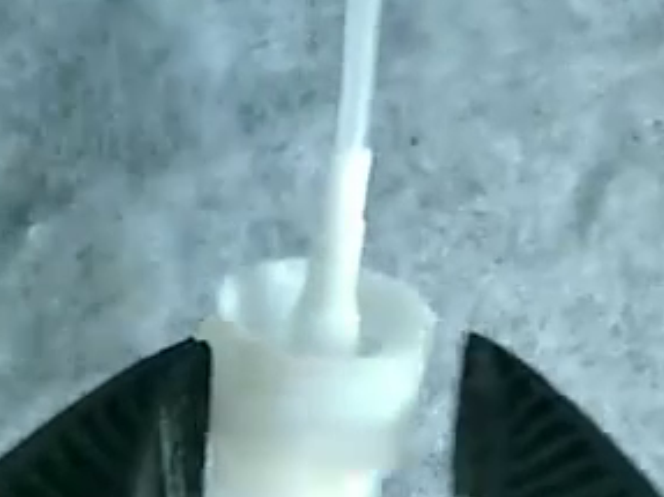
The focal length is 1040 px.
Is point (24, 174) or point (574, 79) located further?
point (574, 79)

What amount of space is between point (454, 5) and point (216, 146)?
1.45 inches

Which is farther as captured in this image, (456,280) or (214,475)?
(456,280)

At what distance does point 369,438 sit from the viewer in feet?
0.396

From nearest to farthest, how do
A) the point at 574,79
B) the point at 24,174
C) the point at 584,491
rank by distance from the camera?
the point at 584,491 < the point at 24,174 < the point at 574,79

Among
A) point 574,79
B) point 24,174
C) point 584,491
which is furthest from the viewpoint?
point 574,79

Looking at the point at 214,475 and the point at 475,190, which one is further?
the point at 475,190

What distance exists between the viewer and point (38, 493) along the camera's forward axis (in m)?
0.097

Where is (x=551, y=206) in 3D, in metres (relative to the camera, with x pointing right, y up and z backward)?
(0.033, 0.006, -0.156)

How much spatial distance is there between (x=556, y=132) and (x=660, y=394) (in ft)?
0.182

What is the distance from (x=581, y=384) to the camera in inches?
6.82

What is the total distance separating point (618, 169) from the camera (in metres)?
0.158

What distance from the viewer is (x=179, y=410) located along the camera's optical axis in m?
0.114

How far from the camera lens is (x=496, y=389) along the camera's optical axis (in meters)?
0.120

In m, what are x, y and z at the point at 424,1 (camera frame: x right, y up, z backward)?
(0.012, 0.033, -0.135)

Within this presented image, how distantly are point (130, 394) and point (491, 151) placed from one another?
0.212ft

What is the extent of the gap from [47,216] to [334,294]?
0.038 metres

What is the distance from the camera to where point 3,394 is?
0.136 m

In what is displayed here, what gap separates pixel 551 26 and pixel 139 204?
0.062 meters

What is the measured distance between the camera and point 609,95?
15.2 centimetres

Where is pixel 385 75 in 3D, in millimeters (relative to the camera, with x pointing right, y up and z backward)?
(7, 23, -137)

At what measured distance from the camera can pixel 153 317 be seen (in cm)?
13.9
